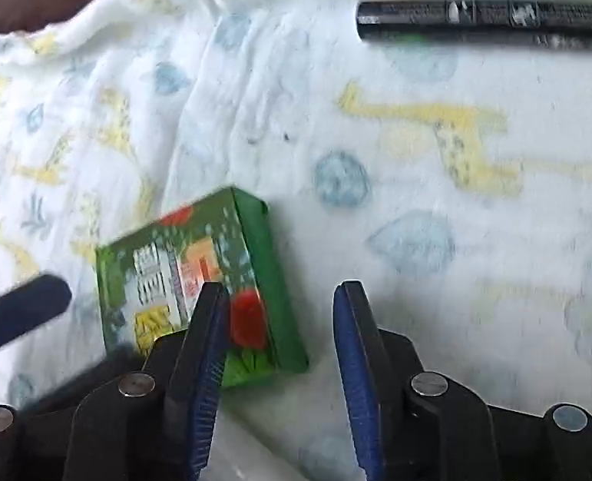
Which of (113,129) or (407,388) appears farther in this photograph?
(113,129)

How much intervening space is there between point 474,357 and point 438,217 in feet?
0.14

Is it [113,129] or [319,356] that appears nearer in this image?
[319,356]

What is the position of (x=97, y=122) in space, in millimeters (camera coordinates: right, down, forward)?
(-97, -55, 211)

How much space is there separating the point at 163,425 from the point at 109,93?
0.18 meters

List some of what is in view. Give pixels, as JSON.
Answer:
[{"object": "box", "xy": [201, 286]}]

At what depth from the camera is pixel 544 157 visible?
0.13 m

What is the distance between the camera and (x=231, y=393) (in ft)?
0.48

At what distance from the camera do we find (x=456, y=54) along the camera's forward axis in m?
0.15

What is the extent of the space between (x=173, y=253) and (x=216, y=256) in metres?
0.02

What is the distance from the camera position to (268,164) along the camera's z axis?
165 mm

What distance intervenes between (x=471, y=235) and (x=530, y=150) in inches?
1.29

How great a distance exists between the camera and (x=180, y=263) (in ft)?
0.48

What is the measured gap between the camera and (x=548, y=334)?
0.389ft

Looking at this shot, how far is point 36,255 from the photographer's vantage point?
20.4 centimetres

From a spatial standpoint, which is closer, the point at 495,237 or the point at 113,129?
the point at 495,237

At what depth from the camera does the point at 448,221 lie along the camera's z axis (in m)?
0.14

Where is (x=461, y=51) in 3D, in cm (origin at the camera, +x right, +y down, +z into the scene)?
(5.8, -6.3, 14.7)
